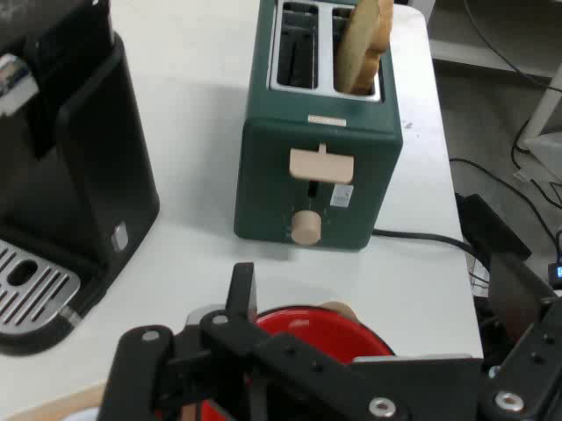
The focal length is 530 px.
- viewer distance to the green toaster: 40.6 cm
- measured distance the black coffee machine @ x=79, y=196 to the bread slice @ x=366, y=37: 26.3 cm
